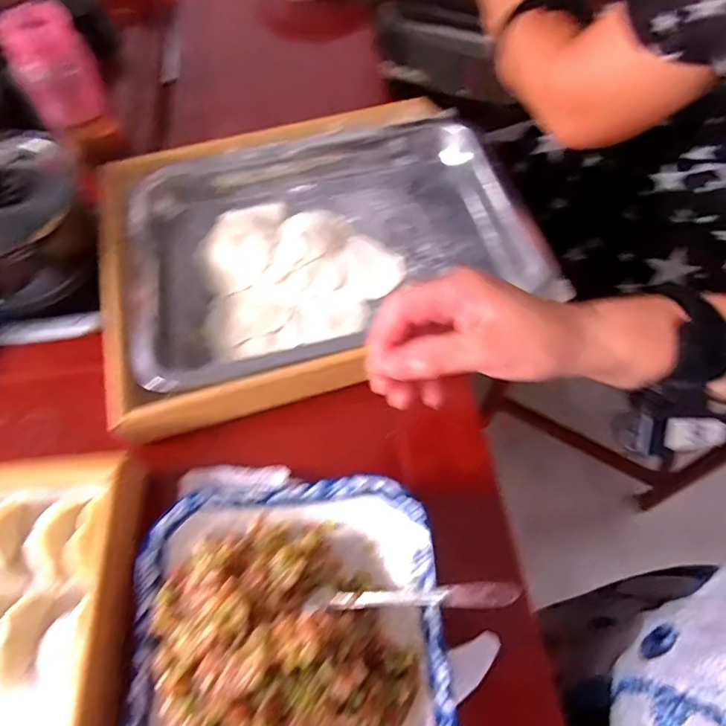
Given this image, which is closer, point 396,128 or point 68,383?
point 68,383

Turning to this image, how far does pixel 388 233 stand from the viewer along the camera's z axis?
20.09 inches

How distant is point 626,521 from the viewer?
41.03 inches

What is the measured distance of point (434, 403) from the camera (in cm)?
34.7

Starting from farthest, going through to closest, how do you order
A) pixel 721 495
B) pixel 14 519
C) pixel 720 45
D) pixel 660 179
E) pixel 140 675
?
1. pixel 721 495
2. pixel 660 179
3. pixel 720 45
4. pixel 14 519
5. pixel 140 675

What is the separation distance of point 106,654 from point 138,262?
31.3cm

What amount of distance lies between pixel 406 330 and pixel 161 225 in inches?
12.47

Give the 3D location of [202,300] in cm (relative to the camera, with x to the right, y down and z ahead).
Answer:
(-14.4, -5.7, 46.8)

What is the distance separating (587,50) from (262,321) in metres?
0.382

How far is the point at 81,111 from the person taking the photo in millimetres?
547

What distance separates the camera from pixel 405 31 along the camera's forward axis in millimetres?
1091

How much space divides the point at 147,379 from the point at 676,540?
3.403 ft

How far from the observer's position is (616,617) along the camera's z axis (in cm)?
42.7

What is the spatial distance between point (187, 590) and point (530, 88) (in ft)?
1.795

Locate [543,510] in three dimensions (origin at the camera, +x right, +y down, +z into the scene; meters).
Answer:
(0.373, 0.305, 1.076)

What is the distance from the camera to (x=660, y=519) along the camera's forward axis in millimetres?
1022

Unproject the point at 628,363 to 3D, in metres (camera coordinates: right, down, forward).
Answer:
(0.157, 0.000, 0.307)

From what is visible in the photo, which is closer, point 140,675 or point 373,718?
point 373,718

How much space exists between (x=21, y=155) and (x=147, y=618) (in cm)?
43.8

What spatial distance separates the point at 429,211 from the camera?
1.707 feet

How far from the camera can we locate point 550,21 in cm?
52.1

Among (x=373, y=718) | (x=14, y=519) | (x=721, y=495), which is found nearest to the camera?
(x=373, y=718)

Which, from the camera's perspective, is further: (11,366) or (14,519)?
(11,366)
